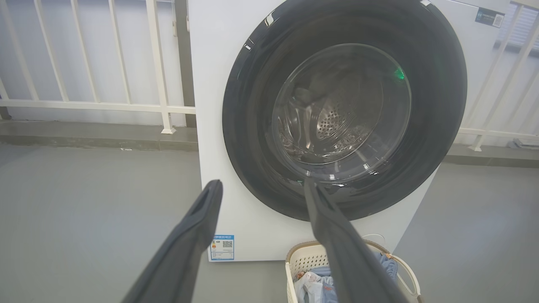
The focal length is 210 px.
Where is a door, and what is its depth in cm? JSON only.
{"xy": [248, 139], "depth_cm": 40.0}
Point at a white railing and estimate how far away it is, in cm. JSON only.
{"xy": [97, 104], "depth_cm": 105.7}
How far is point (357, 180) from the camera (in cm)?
48.6
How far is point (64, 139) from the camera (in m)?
1.067
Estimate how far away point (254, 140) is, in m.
0.410
